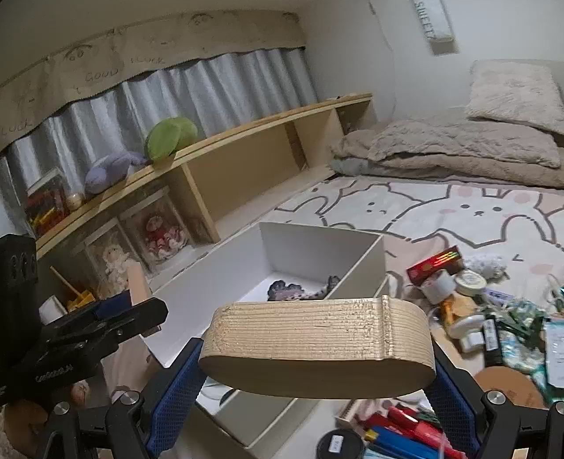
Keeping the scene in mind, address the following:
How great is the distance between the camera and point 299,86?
52.53 inches

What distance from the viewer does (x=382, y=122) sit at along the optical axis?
1.187 meters

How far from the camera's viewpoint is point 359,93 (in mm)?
1188

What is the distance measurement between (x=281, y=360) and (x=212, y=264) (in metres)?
0.407

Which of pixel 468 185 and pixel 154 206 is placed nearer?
pixel 468 185

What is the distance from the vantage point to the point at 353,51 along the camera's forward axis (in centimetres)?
115.5

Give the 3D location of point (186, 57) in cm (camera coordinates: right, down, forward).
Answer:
(-41.2, -71.9, 91.8)

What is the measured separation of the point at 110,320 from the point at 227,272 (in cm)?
34.4

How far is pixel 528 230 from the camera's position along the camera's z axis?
37.7cm

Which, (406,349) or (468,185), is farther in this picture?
(468,185)

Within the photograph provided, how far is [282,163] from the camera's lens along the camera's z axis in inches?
48.47

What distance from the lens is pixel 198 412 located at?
0.962 ft

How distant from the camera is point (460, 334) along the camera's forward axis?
251mm

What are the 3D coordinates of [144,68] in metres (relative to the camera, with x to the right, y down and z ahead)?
(-0.536, -0.629, 0.813)

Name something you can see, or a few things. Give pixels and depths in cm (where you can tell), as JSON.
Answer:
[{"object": "low wooden shelf", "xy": [244, 138]}, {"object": "black round tin", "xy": [339, 446], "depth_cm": 19.7}, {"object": "oval wooden lid", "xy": [315, 347], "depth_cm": 7.5}]

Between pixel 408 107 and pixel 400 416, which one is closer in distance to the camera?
pixel 400 416

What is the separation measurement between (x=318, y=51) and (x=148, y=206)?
121.8cm

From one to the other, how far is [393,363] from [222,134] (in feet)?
2.552
